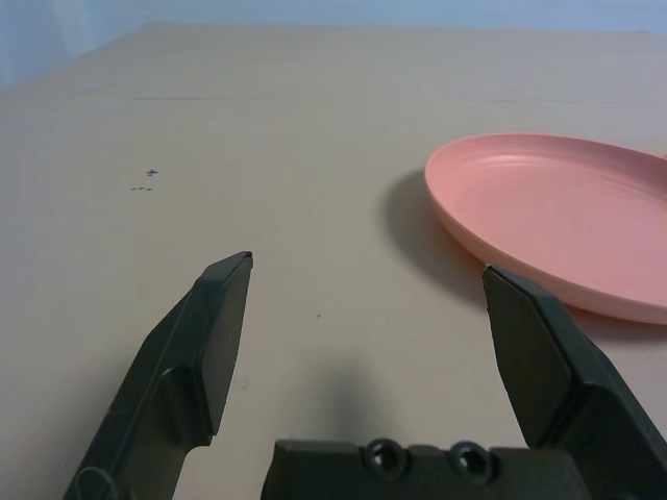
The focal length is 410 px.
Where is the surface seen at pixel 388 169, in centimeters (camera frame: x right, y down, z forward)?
(4.2, -6.3, 31.1)

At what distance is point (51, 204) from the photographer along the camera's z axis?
0.269 meters

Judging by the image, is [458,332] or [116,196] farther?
[116,196]

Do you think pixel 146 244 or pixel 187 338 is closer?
pixel 187 338

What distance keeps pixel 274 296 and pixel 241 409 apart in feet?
0.196

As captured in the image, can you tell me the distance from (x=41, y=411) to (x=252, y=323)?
8.5 centimetres

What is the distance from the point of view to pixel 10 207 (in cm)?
26.7

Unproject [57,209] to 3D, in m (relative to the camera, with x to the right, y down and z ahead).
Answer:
(-0.178, -0.027, 0.263)

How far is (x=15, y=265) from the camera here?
21.8 cm

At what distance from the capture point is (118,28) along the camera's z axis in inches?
29.84

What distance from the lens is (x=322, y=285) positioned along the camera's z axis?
0.207 meters

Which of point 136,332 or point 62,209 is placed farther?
point 62,209

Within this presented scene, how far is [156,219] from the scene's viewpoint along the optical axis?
0.251m

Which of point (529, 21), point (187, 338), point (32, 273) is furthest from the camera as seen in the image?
point (529, 21)

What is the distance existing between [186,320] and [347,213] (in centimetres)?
18.3

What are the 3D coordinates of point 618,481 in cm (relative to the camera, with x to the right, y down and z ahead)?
(5.1, 4.1, 7.3)

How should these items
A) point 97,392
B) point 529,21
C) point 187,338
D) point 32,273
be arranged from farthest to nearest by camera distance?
point 529,21
point 32,273
point 97,392
point 187,338

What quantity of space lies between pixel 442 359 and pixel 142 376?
13.0 centimetres

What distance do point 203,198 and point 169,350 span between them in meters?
0.202

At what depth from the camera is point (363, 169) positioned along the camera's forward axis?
1.015 feet

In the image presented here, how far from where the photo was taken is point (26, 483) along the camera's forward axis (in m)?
0.129

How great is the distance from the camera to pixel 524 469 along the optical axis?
58 mm

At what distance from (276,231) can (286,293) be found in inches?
2.03
